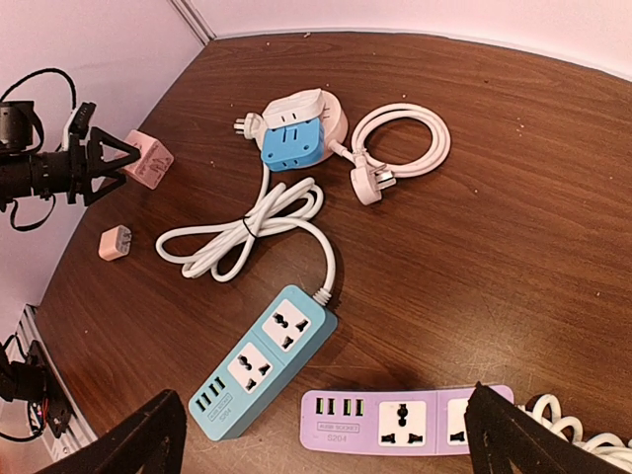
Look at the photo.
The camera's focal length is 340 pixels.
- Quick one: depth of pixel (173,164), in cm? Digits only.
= 47.5
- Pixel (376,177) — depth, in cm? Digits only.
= 31.2
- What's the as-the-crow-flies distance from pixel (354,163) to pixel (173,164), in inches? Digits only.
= 11.4
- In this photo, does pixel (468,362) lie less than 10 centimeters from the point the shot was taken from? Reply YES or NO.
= NO
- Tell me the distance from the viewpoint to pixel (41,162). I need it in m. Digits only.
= 0.318
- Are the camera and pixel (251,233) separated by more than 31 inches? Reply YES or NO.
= NO
